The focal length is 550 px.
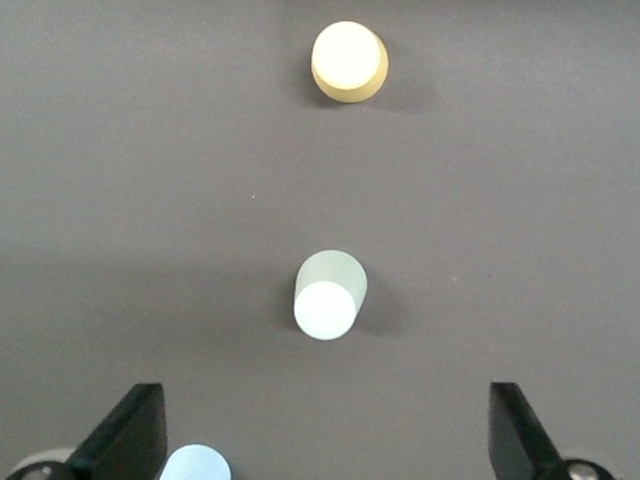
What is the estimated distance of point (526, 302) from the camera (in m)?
0.578

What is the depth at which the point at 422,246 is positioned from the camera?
22.66 inches

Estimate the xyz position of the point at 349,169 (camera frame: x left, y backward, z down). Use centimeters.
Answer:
(-3.1, -56.5, -7.3)

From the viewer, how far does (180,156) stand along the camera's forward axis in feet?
1.897

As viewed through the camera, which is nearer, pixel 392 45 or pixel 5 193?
pixel 392 45

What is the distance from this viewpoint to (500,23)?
0.520 metres

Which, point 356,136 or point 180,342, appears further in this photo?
point 180,342

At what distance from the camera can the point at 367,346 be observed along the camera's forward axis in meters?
0.606

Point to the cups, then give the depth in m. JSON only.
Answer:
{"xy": [327, 295], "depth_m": 0.489}

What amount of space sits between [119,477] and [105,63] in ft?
1.718

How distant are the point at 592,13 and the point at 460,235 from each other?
25.3cm

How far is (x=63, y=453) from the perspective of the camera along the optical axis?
66.5 cm

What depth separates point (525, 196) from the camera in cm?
55.4

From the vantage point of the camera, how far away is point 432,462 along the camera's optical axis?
629 mm

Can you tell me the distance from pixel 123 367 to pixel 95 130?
262 mm

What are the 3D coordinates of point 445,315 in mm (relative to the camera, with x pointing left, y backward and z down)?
(-134, -590, 80)

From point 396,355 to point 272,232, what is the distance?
0.621ft
